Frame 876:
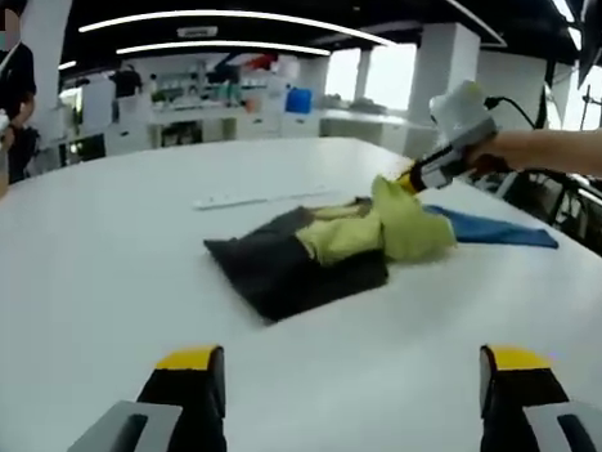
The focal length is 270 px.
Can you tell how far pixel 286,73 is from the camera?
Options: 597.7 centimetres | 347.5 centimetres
597.7 centimetres

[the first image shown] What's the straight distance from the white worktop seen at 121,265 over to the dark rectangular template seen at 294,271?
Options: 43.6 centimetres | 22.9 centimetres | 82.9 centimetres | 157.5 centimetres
22.9 centimetres

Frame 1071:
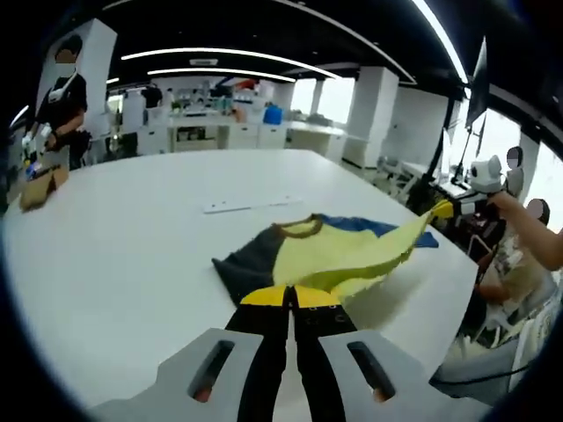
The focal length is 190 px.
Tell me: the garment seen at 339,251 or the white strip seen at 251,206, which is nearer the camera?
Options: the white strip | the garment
the garment

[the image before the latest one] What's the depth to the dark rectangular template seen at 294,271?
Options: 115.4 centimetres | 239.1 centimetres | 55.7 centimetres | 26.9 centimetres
26.9 centimetres

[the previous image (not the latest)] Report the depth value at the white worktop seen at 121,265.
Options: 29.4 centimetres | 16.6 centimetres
29.4 centimetres

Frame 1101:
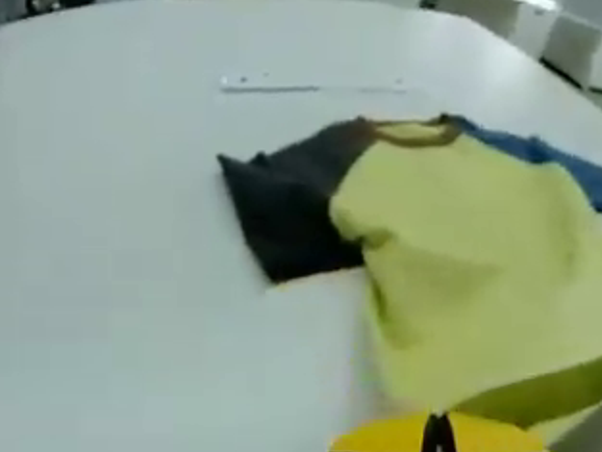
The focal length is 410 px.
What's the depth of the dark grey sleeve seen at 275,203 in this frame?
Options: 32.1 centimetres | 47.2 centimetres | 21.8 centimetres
32.1 centimetres

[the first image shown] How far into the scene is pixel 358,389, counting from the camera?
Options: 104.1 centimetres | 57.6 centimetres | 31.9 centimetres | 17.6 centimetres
17.6 centimetres

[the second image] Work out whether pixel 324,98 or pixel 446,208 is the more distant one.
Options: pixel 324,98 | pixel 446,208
pixel 324,98

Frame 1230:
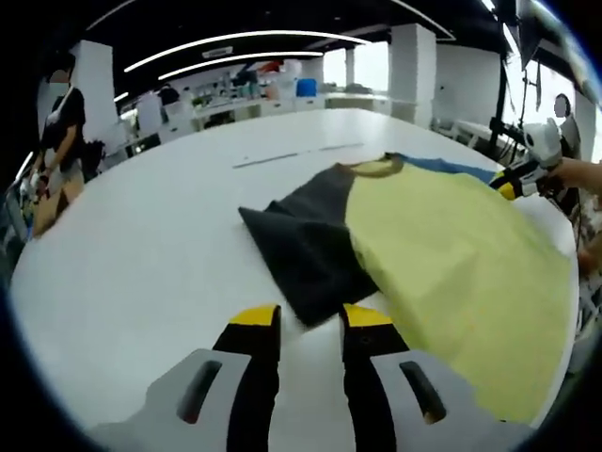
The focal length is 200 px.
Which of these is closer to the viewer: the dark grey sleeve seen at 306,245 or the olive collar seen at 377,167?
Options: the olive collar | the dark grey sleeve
the dark grey sleeve

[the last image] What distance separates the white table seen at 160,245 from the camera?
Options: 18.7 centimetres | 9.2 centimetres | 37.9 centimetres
18.7 centimetres

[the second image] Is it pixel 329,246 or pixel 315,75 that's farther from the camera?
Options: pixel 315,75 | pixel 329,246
pixel 315,75

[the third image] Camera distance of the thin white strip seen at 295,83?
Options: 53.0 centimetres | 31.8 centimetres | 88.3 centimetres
53.0 centimetres

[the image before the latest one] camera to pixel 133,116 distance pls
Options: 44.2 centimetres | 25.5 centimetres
44.2 centimetres

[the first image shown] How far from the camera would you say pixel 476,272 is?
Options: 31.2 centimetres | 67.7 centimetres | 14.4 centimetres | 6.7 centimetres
31.2 centimetres

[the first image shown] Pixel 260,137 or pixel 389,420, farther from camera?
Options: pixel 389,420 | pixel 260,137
pixel 260,137

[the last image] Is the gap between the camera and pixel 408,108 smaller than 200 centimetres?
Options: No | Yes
No

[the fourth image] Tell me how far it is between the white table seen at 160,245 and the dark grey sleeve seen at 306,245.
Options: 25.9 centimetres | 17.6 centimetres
17.6 centimetres

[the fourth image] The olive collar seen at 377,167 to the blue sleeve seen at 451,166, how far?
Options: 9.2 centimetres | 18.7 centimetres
18.7 centimetres

